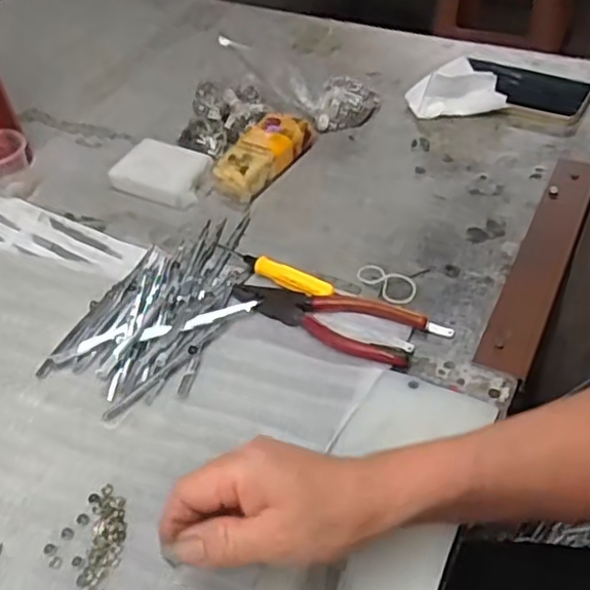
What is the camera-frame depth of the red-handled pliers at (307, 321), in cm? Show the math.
Edge pixels: (240, 285), (408, 367)
Physical size parallel to the image plane ≈ 14.1 cm
Size in the image = √((408 - 240)² + (367 - 285)²) = 187 px
Focal length ≈ 690 px
Distance from the camera = focal length × physical size / size in the image = 690 × 14.1 / 187 = 52.0 cm
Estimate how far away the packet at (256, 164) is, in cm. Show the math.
Edge pixels: (219, 193), (301, 117)
Physical size parallel to the image plane ≈ 10.7 cm
Size in the image = √((301 - 219)² + (193 - 117)²) = 112 px
Distance from the camera = focal length × physical size / size in the image = 690 × 10.7 / 112 = 65.9 cm
